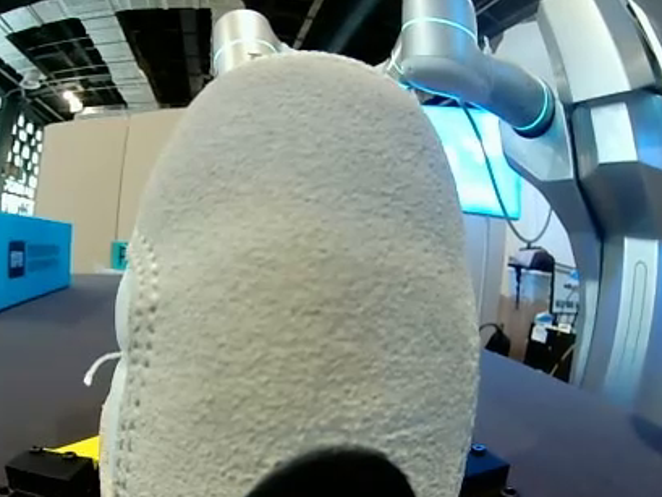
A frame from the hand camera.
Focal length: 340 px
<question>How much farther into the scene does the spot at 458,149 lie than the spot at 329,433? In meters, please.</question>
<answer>1.77 metres</answer>
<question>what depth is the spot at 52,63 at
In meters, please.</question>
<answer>3.64 metres</answer>
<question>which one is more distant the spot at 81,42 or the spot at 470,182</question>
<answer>the spot at 81,42</answer>
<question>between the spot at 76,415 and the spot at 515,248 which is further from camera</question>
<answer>the spot at 515,248</answer>
